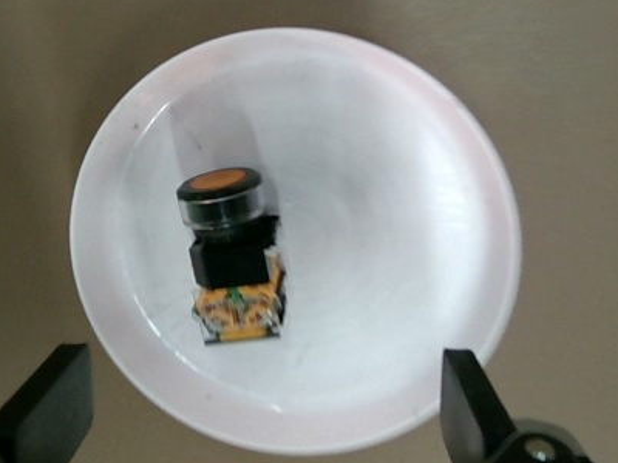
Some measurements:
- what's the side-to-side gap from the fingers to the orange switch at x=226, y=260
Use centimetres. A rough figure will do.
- left 2 centimetres
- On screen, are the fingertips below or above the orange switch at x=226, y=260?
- below
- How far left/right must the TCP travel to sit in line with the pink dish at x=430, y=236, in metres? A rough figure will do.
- right 0.06 metres
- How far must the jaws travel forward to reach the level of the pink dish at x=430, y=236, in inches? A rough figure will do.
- approximately 3 inches
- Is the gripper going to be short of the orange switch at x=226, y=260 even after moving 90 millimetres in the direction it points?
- nope
